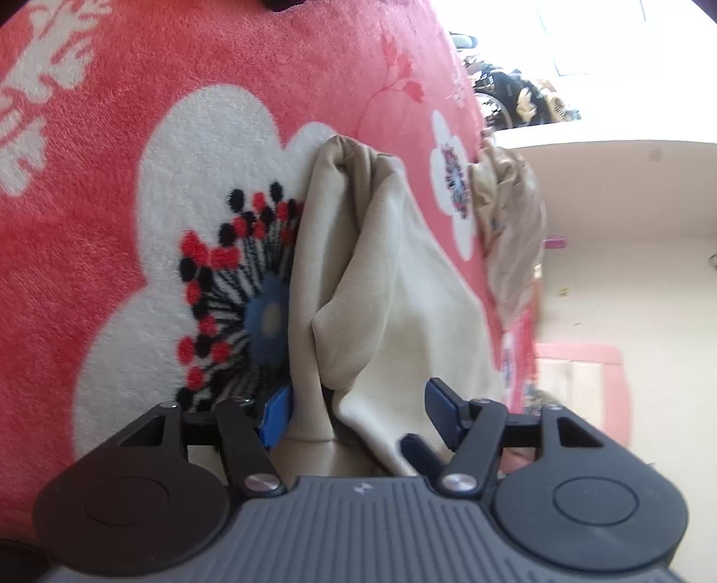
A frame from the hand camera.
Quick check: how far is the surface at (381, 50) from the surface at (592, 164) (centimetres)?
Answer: 179 centimetres
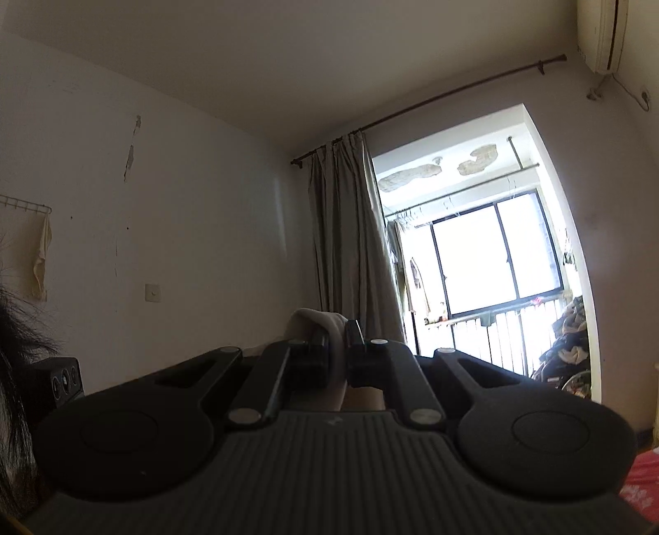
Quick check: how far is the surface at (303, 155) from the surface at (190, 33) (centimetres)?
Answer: 144 centimetres
